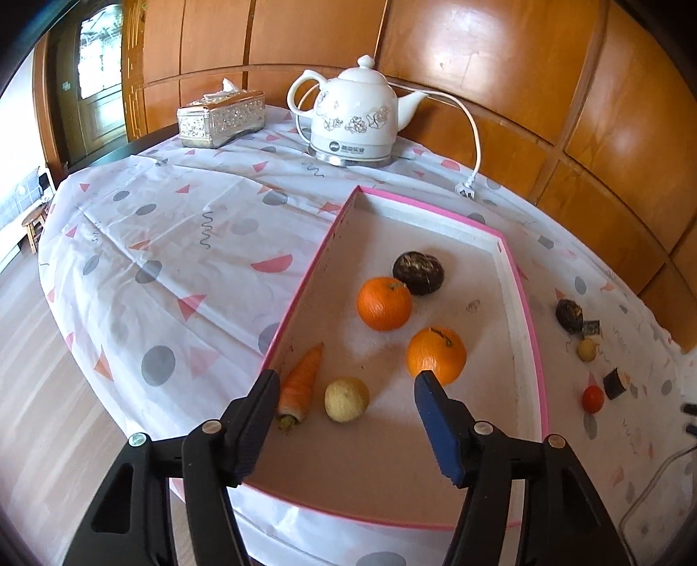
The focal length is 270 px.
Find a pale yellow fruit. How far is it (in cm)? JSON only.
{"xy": [346, 400], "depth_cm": 14.1}
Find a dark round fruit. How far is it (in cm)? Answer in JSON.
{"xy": [418, 273], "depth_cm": 21.8}
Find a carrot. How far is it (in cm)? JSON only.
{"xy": [300, 383], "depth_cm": 14.8}
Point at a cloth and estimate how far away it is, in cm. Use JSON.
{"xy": [174, 261], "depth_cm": 21.8}
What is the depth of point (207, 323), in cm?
18.3
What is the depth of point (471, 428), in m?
0.071
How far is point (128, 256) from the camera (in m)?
0.213
